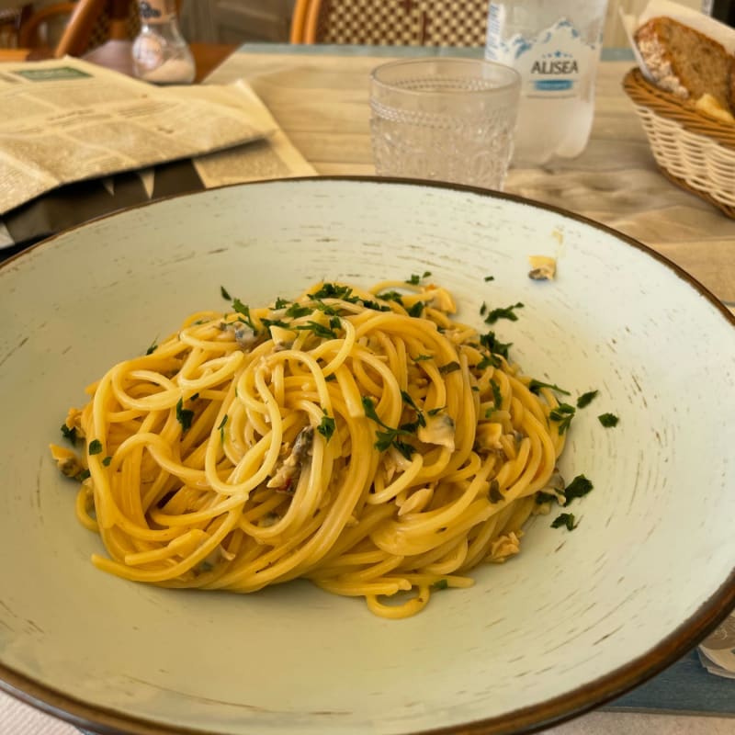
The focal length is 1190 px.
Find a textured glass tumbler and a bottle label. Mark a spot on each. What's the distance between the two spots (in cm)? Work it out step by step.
Textured glass tumbler: at (444, 120), depth ≈ 68.3 cm
Bottle label: at (543, 56), depth ≈ 72.1 cm
Offset in the image plane ≈ 7.8 cm
Depth offset = 72.1 - 68.3 = 3.8 cm
Distance = sqrt(offset in the image plane^2 + depth offset^2) = sqrt(7.8^2 + 3.8^2) = 8.7 cm
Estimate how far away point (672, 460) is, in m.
0.48
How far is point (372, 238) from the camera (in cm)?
60.9
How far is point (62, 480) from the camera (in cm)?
50.3
